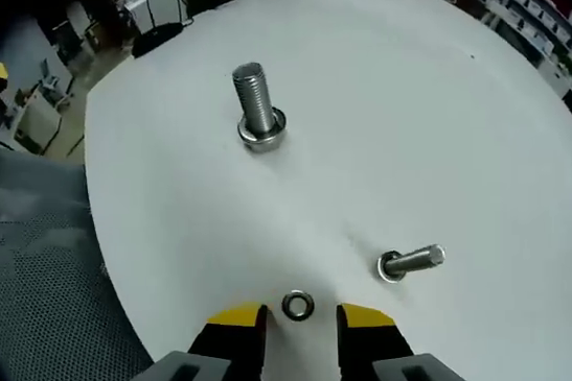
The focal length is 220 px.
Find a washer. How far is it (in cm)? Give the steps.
Pixel: (298, 305)
Endpoints: (281, 305), (314, 305)
Span in pixels = 314 - 281 = 33 px
True span: about 2.0 cm
Distance = focal length * true span / span in pixels = 220 * 2.0 / 33 = 13.3 cm
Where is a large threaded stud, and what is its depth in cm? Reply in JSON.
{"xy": [255, 105], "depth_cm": 13.0}
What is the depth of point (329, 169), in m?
0.159
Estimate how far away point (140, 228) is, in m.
0.152
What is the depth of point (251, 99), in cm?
12.4
